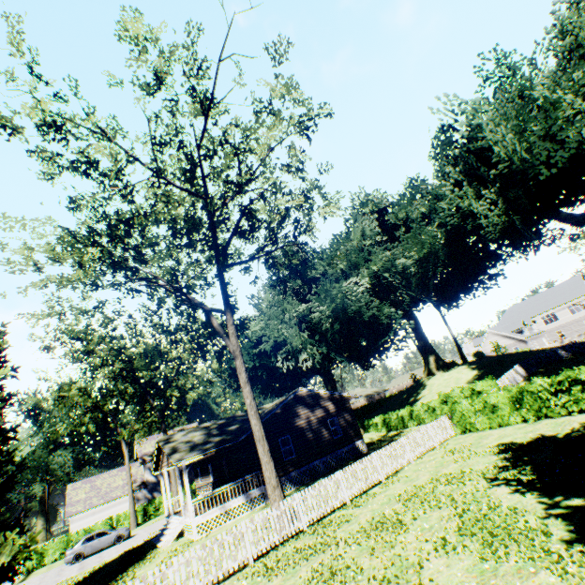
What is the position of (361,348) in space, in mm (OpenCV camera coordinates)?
(8079, 6532, 35124)

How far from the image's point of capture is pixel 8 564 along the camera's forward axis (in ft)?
40.8

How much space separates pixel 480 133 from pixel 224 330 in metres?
24.3

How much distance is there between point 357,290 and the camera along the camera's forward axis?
33.2m

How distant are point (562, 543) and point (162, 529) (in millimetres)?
25545

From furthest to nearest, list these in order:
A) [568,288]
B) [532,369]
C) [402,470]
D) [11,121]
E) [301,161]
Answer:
[568,288] → [532,369] → [301,161] → [402,470] → [11,121]

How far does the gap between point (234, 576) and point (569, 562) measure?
1028 cm

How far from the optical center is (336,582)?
796 centimetres

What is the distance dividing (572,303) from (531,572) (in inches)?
2962

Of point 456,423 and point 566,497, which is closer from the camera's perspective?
point 566,497

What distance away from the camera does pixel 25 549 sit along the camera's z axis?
12.8m

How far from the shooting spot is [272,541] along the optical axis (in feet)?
38.9

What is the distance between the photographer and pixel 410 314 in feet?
154

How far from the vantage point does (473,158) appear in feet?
75.0

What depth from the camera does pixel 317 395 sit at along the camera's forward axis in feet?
88.6

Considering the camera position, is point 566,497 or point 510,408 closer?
point 566,497

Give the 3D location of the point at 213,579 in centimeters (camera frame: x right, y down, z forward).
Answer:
(-290, 1053, 1110)

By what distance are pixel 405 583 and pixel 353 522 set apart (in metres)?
5.21

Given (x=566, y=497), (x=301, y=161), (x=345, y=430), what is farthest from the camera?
(x=345, y=430)

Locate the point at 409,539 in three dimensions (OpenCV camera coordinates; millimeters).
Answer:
(3396, 7184, 8741)

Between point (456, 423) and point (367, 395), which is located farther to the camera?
point (367, 395)

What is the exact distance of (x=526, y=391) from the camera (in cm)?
1607

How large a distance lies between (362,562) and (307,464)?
16.2m
